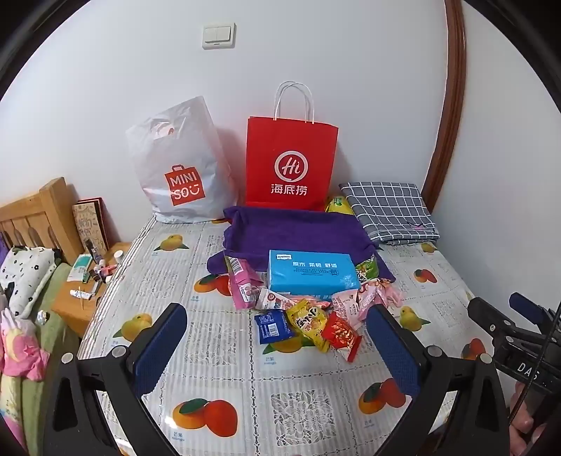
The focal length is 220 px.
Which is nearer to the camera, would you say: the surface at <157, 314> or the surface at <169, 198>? The surface at <157, 314>.
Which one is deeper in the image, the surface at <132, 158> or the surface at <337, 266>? The surface at <132, 158>.
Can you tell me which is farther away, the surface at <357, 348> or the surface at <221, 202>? The surface at <221, 202>.
